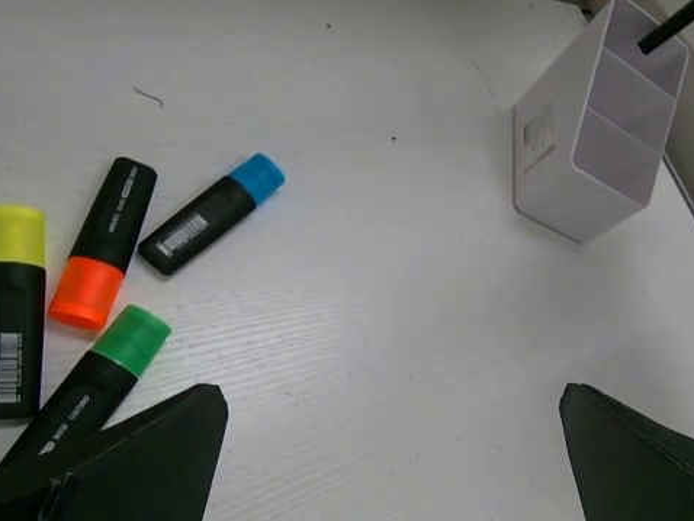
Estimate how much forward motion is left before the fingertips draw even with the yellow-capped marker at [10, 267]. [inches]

4.4 inches.

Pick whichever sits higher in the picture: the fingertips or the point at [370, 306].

The point at [370, 306].

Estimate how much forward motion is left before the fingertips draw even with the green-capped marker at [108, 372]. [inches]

3.0 inches.

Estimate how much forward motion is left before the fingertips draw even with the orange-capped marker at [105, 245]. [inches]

5.5 inches.

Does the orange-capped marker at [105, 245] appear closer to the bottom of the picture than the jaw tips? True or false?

False.

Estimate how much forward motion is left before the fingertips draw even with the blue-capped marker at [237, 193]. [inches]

8.0 inches.

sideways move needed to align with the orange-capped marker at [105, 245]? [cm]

Left 15.4 centimeters.

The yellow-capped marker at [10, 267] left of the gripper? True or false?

True.

